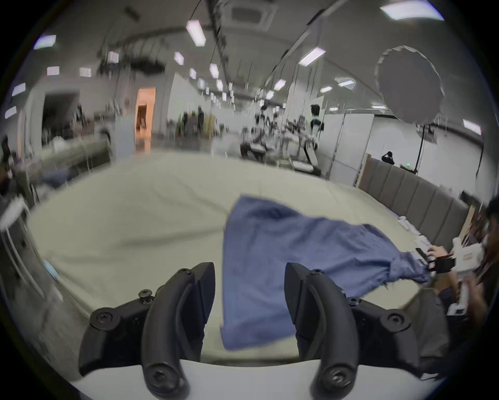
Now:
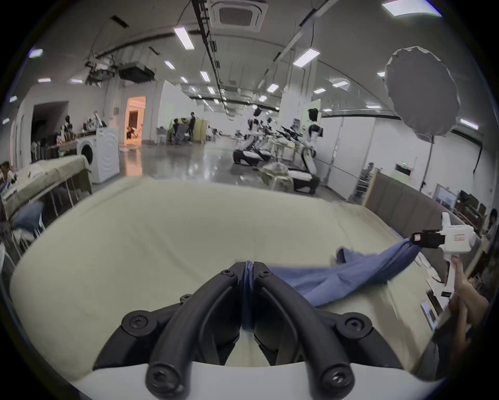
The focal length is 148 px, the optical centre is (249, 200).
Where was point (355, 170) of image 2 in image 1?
[354, 164]
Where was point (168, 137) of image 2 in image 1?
[177, 130]
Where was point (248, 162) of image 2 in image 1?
[255, 154]
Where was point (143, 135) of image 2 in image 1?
[152, 128]
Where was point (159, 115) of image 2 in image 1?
[169, 108]
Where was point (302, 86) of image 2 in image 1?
[308, 83]
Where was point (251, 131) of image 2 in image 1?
[258, 125]
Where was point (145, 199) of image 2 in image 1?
[170, 163]
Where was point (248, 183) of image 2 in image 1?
hidden
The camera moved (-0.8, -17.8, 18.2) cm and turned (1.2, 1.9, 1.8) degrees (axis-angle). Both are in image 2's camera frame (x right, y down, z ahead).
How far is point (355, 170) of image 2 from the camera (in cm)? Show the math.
Same point in image 1: (354, 164)
Lens distortion: too large to triangulate
Estimated depth ≈ 236.0 cm
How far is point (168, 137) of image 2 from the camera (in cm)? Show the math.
Same point in image 1: (177, 130)
Lens distortion: too large to triangulate
Estimated depth ≈ 589.0 cm
